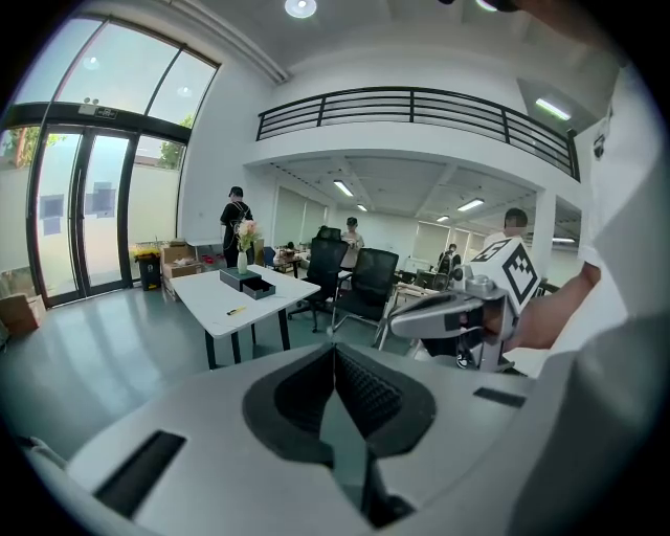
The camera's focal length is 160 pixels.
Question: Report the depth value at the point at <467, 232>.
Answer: Approx. 4.35m

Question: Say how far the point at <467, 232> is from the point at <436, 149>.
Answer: Approx. 4.18m

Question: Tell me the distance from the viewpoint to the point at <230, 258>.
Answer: Approx. 2.34m

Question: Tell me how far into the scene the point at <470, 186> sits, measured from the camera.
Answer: Approx. 2.57m

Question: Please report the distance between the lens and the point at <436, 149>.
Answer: Approx. 1.61m

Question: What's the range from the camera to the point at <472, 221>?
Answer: Approx. 4.20m

